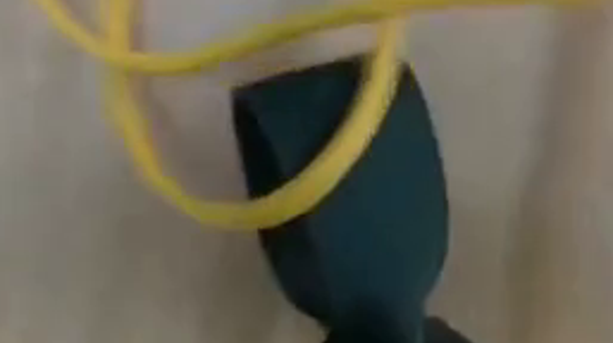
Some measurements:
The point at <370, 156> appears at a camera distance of 9.4 cm.
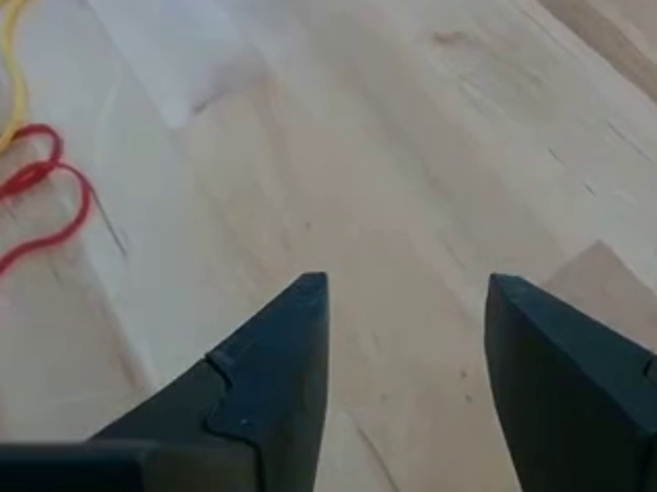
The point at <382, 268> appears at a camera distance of 20.7 cm.
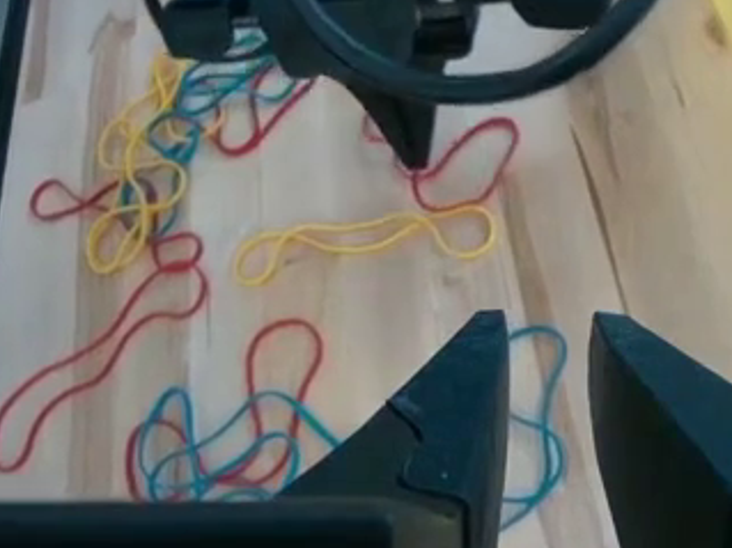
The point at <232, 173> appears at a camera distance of 44.6 cm.
